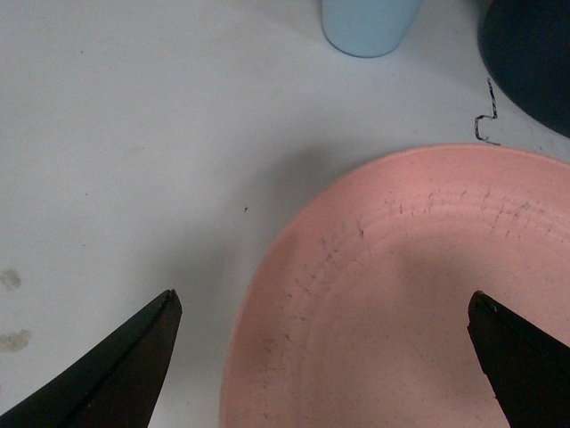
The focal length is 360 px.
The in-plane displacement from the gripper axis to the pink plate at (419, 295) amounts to 6 centimetres to the right and 5 centimetres down.
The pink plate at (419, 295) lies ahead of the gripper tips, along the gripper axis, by 5 centimetres.
